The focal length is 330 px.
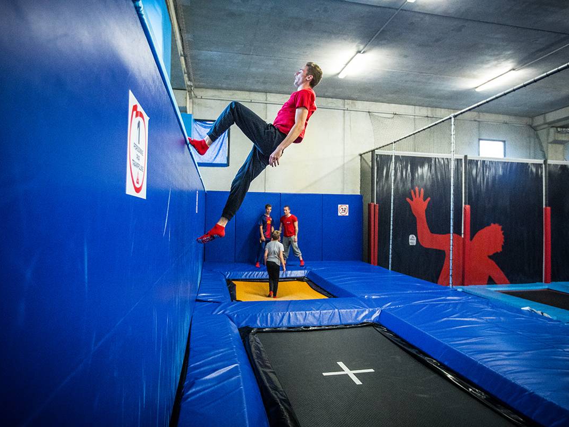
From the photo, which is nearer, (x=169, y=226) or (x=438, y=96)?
(x=169, y=226)

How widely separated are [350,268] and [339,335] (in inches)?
125

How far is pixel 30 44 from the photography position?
329 mm

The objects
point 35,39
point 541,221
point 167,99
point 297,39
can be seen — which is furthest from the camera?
point 541,221

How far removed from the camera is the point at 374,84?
7621 mm

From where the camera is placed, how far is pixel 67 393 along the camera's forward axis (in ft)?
1.41

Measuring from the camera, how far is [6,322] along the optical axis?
30 cm

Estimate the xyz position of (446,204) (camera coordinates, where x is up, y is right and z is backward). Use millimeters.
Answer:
(210, 3618, -7328)

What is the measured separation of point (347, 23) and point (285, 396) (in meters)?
5.36

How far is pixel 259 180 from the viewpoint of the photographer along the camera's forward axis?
8.12m

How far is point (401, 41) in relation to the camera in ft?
18.9

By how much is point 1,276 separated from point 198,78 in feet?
26.3

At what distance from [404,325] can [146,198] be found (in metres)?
2.81

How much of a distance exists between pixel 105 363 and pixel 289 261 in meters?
6.81

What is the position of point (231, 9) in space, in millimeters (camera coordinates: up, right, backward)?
(3055, -795, -4986)

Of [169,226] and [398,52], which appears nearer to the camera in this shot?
[169,226]

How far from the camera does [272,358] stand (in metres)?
2.67

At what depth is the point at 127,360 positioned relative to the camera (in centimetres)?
75

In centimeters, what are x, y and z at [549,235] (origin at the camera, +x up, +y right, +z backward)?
(-46, 555, -681)

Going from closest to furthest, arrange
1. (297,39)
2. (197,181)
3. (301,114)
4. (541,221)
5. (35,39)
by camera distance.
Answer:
(35,39) → (301,114) → (197,181) → (297,39) → (541,221)

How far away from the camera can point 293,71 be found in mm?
7028

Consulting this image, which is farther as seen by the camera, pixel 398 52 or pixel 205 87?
pixel 205 87

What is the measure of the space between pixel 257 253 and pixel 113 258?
6.66 m
